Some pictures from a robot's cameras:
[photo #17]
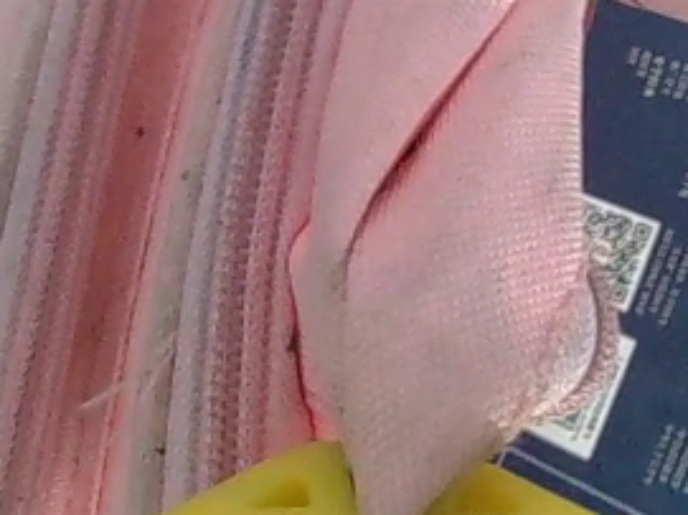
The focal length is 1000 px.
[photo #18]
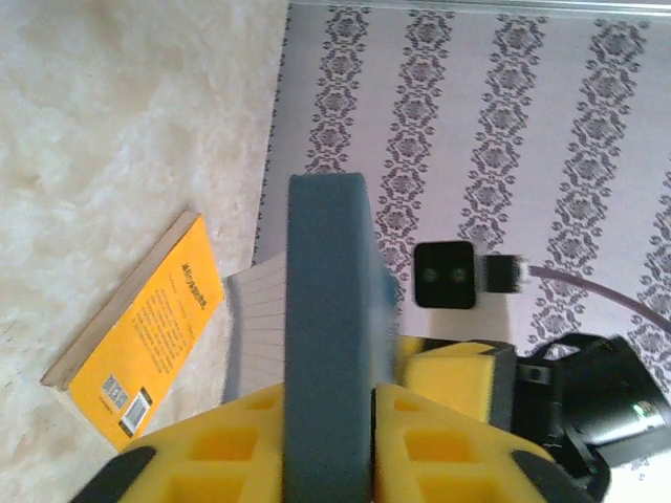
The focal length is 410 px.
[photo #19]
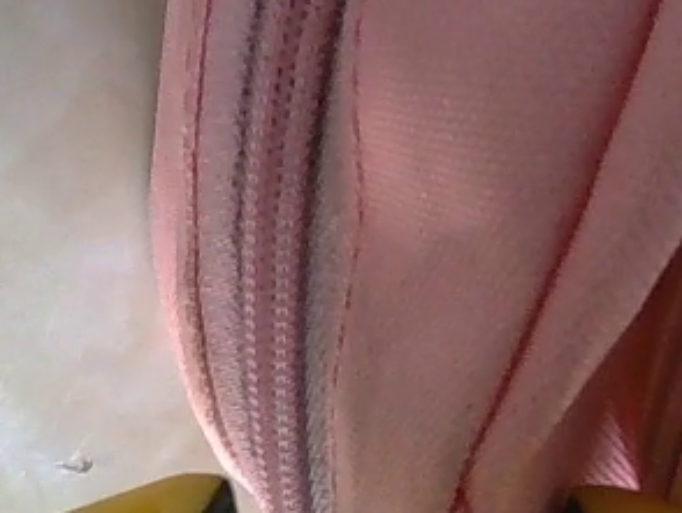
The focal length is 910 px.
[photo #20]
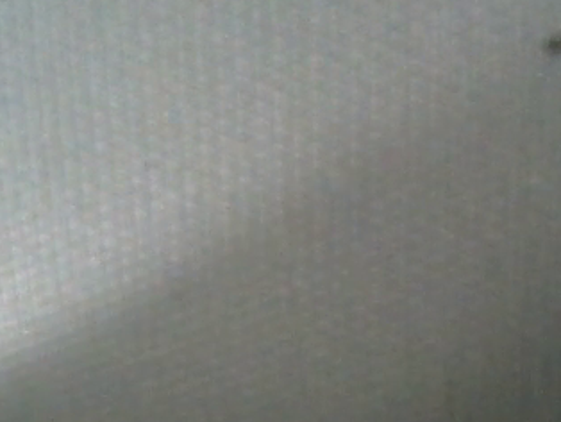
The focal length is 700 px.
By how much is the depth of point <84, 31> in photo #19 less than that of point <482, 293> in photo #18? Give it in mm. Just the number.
127
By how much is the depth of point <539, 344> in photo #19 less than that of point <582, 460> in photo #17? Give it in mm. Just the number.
166
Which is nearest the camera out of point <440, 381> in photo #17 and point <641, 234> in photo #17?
point <440, 381> in photo #17
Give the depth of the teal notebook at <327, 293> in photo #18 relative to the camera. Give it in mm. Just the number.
65
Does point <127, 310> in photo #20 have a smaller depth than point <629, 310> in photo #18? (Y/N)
Y
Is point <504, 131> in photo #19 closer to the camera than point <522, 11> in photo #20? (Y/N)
N
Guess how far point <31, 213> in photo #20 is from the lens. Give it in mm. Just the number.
61
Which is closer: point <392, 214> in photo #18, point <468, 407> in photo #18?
point <468, 407> in photo #18
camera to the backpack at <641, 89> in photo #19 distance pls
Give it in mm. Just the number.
71
